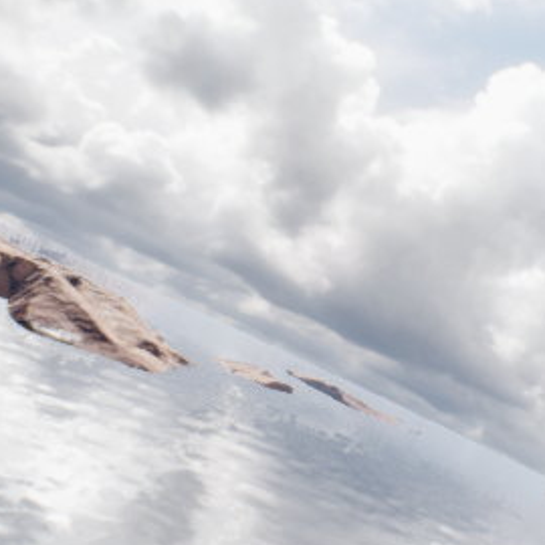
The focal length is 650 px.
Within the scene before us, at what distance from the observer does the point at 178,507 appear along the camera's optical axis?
67.7 meters

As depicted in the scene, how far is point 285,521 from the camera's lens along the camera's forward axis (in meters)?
77.8

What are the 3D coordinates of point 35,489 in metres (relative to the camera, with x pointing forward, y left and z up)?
(58.00, 19.19, -18.33)

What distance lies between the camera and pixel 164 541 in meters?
58.0

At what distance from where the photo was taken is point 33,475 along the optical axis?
6082 centimetres

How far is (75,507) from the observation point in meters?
57.6

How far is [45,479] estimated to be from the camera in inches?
2401

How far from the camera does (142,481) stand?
71.1 metres

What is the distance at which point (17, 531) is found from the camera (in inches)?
1946

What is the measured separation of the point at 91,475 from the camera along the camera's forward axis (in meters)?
66.7
